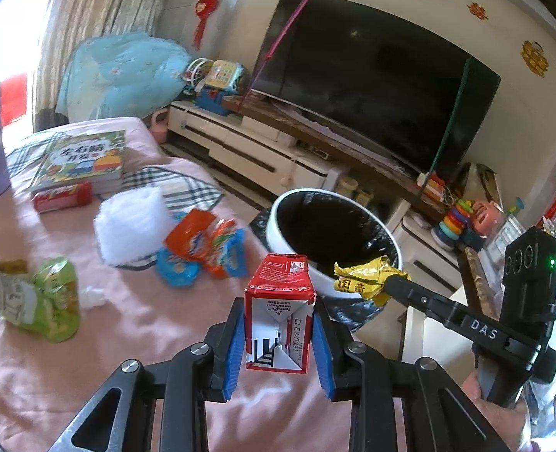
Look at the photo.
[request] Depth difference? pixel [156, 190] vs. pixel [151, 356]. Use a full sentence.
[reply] Behind pixel [151, 356], at a greater camera distance, sits pixel [156, 190], by 6.3 cm.
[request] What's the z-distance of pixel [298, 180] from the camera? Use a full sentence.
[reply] In this image, the depth of pixel [298, 180] is roughly 115.0 cm.
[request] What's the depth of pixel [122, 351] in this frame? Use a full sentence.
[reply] The picture puts pixel [122, 351] at a depth of 15.1 cm.
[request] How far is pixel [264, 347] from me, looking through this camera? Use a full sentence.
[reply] In this image, the depth of pixel [264, 347] is roughly 9.8 cm.
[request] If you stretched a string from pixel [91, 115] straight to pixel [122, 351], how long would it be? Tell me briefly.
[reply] Straight-line distance, pixel [91, 115] to pixel [122, 351]: 134.3 cm.
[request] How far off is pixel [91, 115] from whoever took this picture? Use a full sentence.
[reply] The picture puts pixel [91, 115] at a depth of 90.5 cm.
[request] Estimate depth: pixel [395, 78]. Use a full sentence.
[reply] The estimated depth of pixel [395, 78] from the camera is 83.2 cm.
